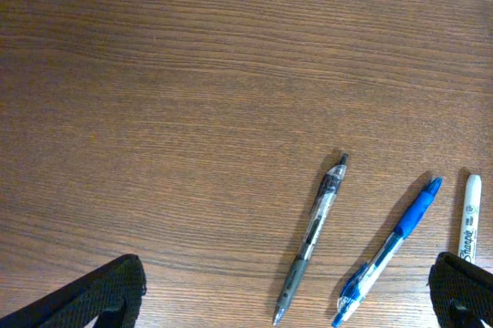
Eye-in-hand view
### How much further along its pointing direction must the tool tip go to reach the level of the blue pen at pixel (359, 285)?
9.5 centimetres

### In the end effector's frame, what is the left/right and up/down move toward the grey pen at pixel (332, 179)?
right 3.3 centimetres, then down 4.0 centimetres

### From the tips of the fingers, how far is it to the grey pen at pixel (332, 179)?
14.3 centimetres

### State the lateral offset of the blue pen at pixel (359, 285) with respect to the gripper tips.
right 5.3 centimetres

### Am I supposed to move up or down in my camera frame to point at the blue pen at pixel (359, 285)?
down

